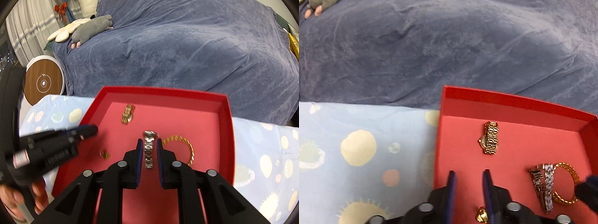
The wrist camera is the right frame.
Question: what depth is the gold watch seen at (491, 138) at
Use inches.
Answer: It's about 7.2in away.

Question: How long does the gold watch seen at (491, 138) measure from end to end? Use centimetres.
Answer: I'd say 3.9cm.

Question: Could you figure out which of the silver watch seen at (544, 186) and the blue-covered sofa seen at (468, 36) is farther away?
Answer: The blue-covered sofa is further.

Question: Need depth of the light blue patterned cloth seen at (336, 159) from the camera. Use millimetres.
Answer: Looks like 140mm.

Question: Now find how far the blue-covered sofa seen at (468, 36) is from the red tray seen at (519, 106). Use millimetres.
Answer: It comes to 441mm.

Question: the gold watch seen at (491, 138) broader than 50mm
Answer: No.

